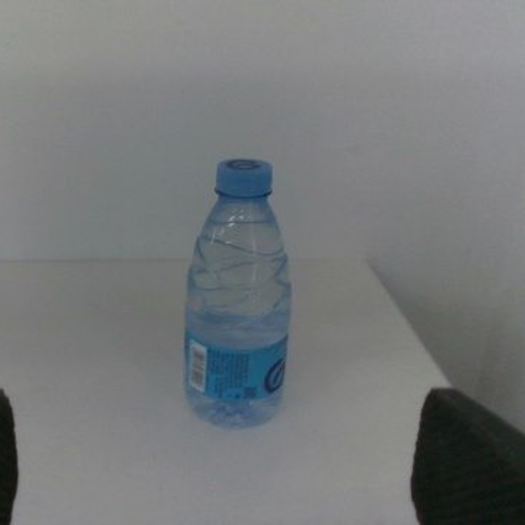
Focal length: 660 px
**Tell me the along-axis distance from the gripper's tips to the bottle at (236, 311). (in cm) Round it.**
26

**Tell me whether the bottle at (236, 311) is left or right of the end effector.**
right

